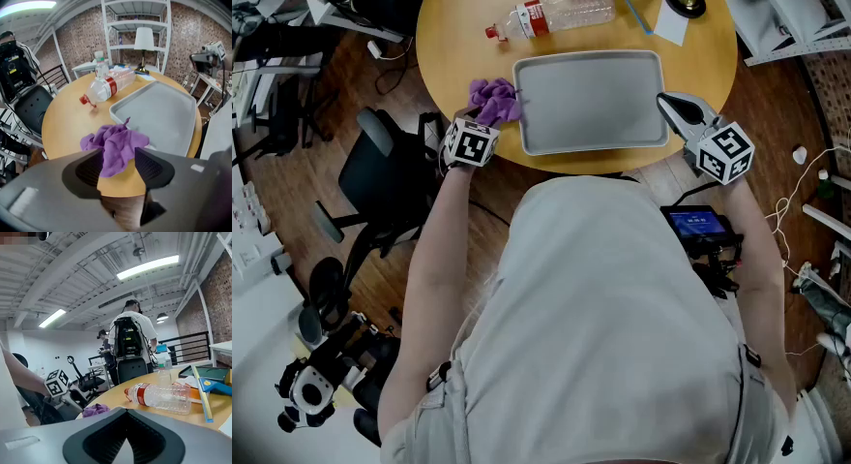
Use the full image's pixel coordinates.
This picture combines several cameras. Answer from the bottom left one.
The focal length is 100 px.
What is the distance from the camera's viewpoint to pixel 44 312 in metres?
2.964

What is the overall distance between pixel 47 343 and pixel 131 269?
364.6 centimetres

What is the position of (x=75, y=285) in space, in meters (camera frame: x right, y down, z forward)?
(-1.063, -1.618, 2.382)

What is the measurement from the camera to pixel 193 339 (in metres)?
2.866

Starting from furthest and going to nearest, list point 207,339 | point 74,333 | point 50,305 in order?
point 74,333, point 50,305, point 207,339

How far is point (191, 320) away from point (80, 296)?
3.955 m

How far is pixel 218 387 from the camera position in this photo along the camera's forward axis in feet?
0.809

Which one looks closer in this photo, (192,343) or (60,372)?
(60,372)

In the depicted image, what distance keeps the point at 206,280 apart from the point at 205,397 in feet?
10.443

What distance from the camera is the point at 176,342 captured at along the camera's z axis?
3.259 metres

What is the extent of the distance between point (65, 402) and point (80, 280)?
109.20 inches

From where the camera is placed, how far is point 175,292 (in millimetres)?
3444

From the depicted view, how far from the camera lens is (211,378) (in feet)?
0.995

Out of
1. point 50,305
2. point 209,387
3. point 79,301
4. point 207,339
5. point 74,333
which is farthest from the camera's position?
point 74,333

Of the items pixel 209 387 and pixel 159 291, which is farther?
pixel 159 291

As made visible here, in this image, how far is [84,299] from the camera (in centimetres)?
316.0

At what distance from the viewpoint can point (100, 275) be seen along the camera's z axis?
228.1 centimetres

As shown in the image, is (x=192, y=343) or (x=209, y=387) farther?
(x=192, y=343)

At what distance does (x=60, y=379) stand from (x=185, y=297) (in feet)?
14.740

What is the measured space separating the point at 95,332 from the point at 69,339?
1548 millimetres

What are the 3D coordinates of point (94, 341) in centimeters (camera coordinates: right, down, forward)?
(-112.6, -36.0, 534.9)

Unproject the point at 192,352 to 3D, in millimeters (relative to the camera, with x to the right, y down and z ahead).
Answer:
(2518, 71, 2770)

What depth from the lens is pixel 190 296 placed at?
2.827m
